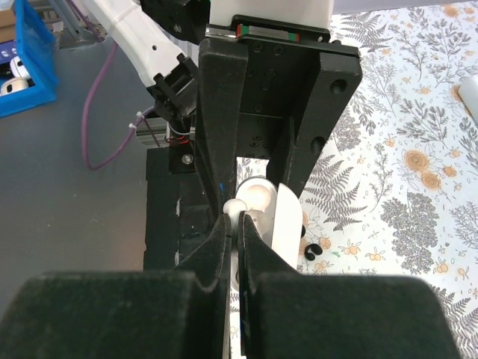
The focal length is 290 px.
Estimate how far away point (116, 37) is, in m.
0.391
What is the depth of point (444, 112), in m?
0.536
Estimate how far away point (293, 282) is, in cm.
3.4
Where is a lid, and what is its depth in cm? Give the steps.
Pixel: (287, 221)
Edges: (274, 224), (302, 228)
Apparent size = sqrt((302 - 274)^2 + (228 - 224)^2) = 28 px
Actual size ≈ 1.5 cm
Depth = focal length * actual size / apparent size = 290 * 1.5 / 28 = 15.5 cm
